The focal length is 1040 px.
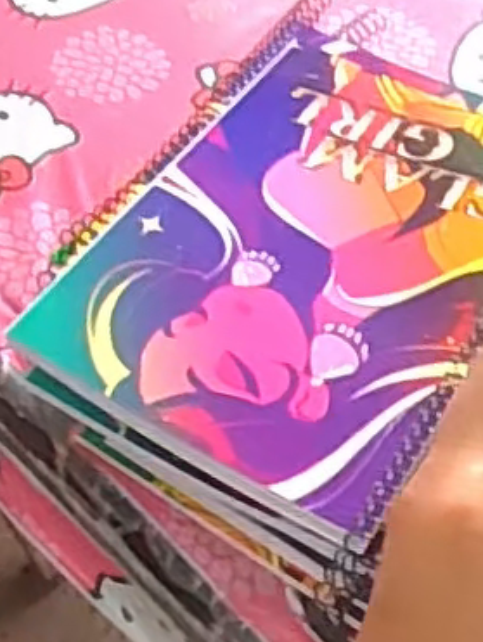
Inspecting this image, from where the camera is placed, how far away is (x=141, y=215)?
0.409 metres

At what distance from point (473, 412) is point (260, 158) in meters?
0.203

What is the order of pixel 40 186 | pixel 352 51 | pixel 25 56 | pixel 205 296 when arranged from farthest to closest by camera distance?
pixel 25 56
pixel 40 186
pixel 352 51
pixel 205 296

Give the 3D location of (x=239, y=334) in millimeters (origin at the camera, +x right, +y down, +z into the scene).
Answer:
(0, 5, 378)

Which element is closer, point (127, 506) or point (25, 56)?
point (127, 506)

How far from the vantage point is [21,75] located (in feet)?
1.941

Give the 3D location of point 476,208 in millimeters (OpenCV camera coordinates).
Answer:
(94, -45, 408)

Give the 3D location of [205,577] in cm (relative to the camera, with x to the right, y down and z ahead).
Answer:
(-1.3, 9.7, 40.2)

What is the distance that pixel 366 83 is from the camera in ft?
1.495

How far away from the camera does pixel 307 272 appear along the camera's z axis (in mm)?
395

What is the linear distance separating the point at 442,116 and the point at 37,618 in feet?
3.320

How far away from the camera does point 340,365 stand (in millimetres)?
369

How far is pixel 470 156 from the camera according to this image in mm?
425

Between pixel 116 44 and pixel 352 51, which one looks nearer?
pixel 352 51

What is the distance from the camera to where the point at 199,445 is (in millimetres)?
355

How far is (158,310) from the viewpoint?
384 mm

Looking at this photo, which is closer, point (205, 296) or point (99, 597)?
point (205, 296)

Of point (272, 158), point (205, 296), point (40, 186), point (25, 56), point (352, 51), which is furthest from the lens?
point (25, 56)

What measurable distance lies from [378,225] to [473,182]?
0.150 feet

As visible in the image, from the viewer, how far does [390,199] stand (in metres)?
0.414

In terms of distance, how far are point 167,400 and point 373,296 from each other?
8.7 centimetres

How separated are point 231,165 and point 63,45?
227mm

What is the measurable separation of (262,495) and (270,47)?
223 millimetres
